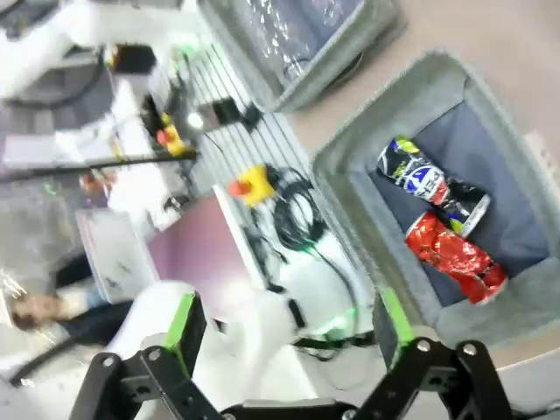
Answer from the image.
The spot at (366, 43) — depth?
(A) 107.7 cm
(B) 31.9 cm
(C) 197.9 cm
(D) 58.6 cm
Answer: (B)
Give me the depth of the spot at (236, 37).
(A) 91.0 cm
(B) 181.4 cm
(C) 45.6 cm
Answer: (C)
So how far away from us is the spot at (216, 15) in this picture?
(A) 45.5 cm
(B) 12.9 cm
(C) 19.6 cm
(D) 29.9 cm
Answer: (A)
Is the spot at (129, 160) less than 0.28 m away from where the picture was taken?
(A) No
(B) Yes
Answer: (A)
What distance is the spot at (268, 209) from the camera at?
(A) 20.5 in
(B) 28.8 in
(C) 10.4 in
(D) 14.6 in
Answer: (B)
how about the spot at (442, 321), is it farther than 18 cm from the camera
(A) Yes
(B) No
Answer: (A)
